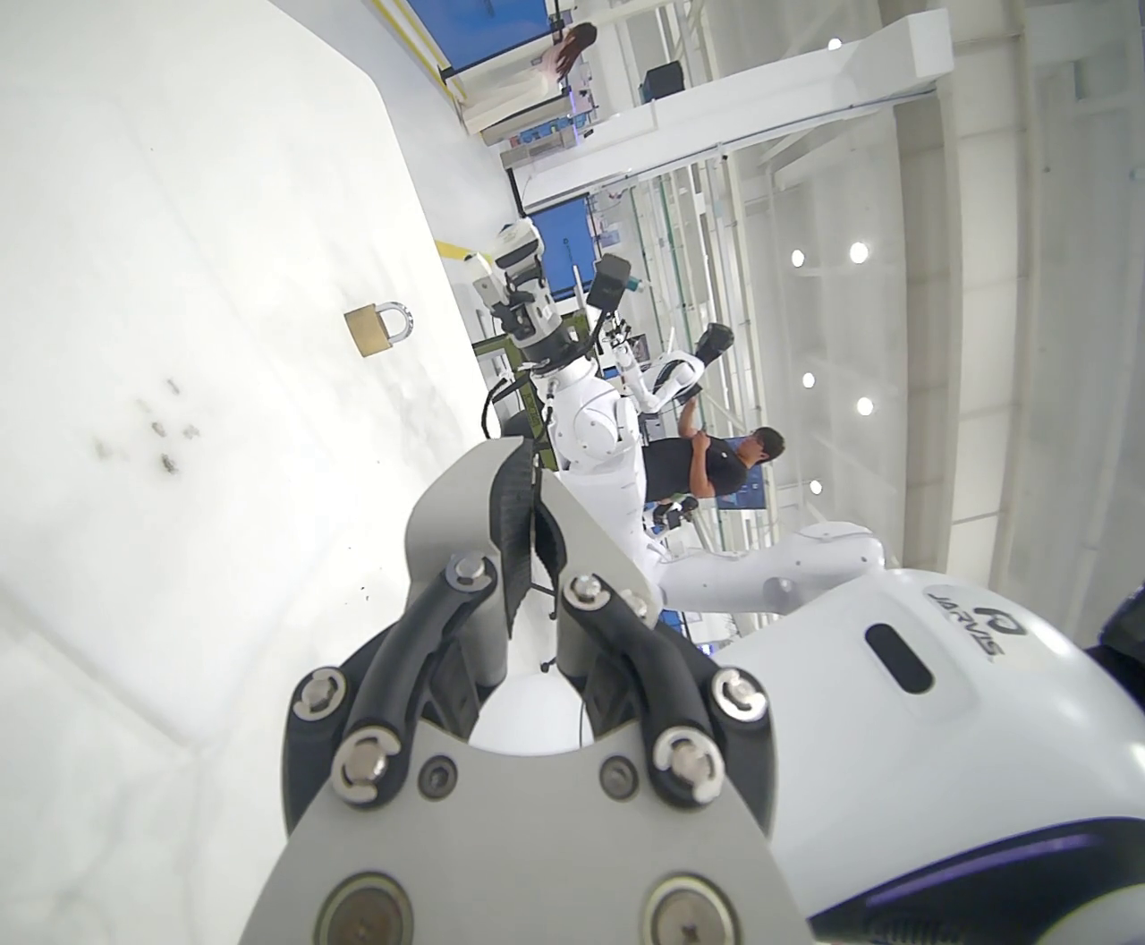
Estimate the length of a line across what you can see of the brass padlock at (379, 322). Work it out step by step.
Physical span ~ 4.1 cm
Endpoints: (374, 305), (388, 348)
Apparent span = sqrt((388 - 374)**2 + (348 - 305)**2) = 45 px
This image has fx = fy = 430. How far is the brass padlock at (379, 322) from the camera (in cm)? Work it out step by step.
Depth = focal length * physical span / apparent span = 430 * 4.1 / 45 = 39.2 cm
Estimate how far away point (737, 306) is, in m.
5.09
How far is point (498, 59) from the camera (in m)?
3.42
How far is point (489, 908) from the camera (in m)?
0.05
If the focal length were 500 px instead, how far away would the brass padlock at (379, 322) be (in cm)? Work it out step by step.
Depth = focal length * physical span / apparent span = 500 * 4.1 / 45 = 45.6 cm
